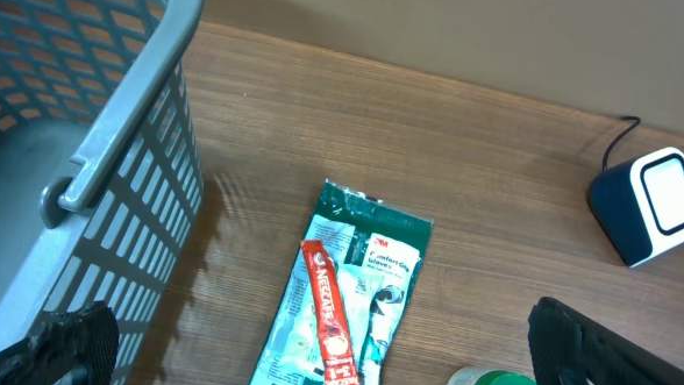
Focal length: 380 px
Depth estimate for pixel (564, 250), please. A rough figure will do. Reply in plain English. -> Roughly 48 cm.
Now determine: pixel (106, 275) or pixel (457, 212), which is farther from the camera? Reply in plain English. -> Pixel (457, 212), by depth.
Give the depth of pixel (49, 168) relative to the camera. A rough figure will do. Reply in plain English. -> Approximately 42 cm.
